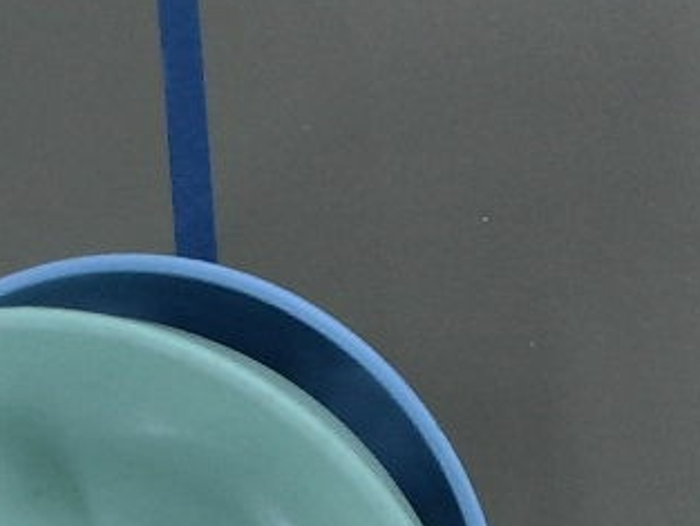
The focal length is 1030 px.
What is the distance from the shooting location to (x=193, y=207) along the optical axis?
24.5 cm

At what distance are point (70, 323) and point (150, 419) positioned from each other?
1.00 inches

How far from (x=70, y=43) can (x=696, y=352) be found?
0.164m

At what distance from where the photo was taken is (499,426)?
23.7 cm

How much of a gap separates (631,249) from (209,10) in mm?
114

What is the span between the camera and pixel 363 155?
240 millimetres

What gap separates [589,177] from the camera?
0.234 m

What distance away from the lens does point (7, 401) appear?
0.190 m

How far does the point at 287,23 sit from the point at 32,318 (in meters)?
0.100

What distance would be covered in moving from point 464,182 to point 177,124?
6.9 centimetres

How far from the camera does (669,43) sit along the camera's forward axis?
9.08 inches

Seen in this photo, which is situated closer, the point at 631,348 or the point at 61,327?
the point at 61,327

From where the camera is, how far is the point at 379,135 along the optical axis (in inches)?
9.43

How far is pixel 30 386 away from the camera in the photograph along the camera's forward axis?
189 millimetres

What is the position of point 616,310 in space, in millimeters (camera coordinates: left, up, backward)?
(-60, -11, -233)

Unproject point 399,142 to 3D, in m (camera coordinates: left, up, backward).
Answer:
(-0.011, 0.028, -0.239)

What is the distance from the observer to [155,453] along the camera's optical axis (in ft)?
0.647

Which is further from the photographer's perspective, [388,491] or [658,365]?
[658,365]

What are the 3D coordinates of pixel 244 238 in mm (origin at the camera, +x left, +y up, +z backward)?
(25, 6, -244)

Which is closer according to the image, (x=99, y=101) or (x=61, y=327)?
(x=61, y=327)

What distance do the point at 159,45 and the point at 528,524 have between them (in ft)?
0.462
